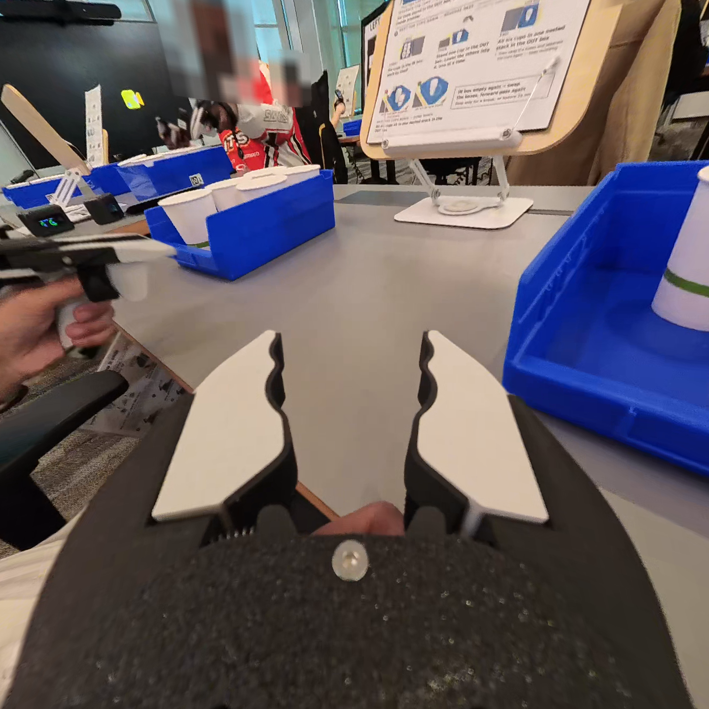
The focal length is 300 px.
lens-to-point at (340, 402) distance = 0.25 m
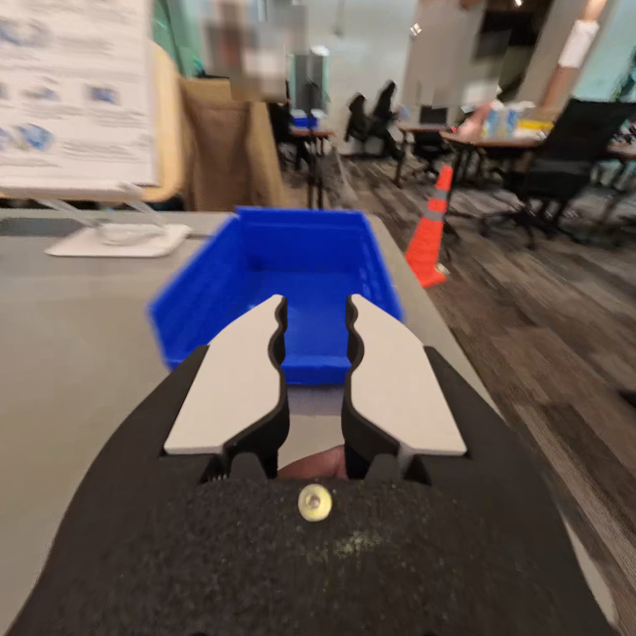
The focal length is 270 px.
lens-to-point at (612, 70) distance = 4.98 m
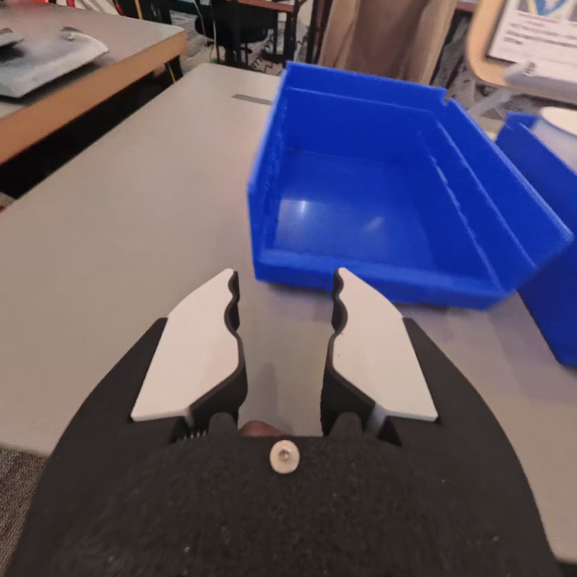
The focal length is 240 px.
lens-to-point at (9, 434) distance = 0.15 m
